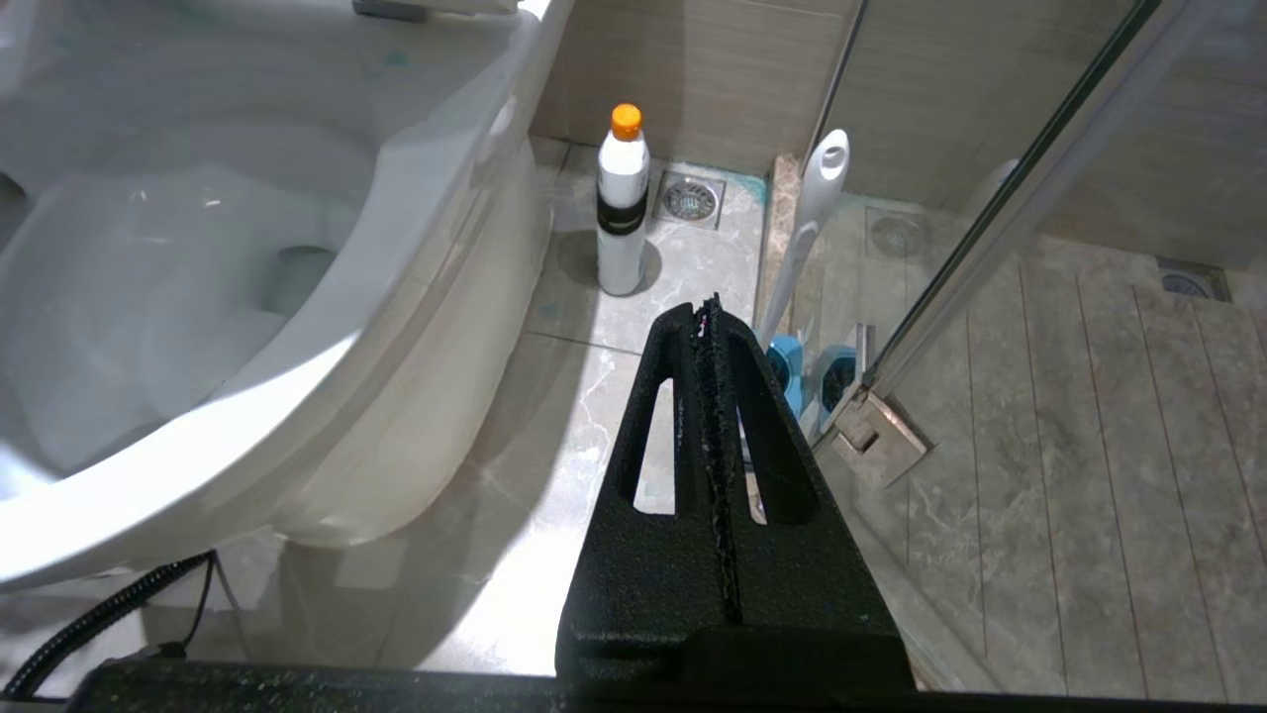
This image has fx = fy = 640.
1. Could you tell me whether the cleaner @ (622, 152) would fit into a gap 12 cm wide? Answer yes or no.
Yes.
